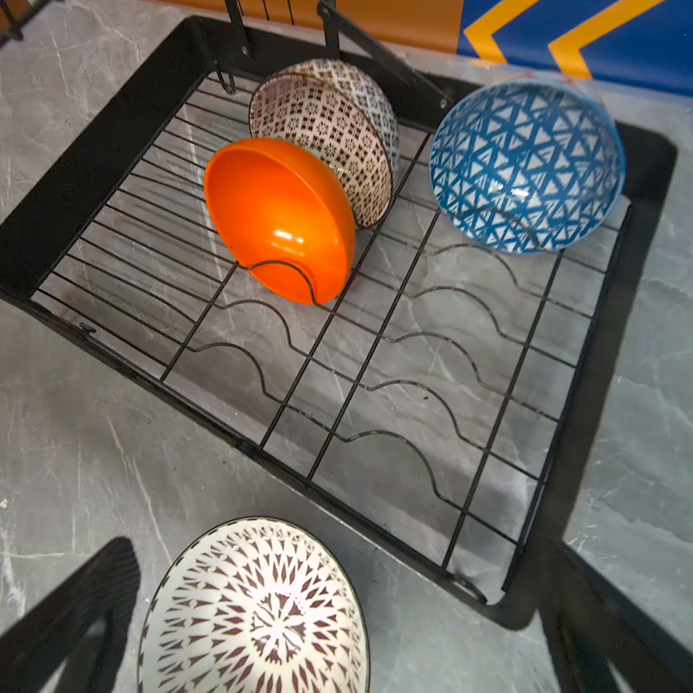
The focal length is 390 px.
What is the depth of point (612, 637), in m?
0.070
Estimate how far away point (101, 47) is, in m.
0.474
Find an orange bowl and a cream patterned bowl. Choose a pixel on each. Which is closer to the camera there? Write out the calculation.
Orange bowl: at (279, 205), depth ≈ 27.4 cm
Cream patterned bowl: at (302, 111), depth ≈ 23.8 cm
Depths: 23.8 < 27.4
Answer: cream patterned bowl
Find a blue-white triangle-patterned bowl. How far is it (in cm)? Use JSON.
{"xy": [529, 162], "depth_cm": 28.4}
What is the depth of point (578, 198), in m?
0.266
